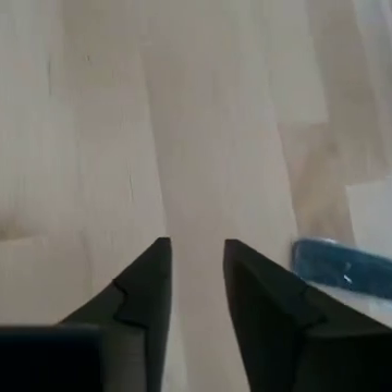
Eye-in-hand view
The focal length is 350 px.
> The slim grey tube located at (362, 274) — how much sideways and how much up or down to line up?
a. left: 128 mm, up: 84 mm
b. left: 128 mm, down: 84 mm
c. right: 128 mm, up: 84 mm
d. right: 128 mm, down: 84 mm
d. right: 128 mm, down: 84 mm
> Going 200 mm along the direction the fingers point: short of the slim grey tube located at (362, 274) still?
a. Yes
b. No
b. No
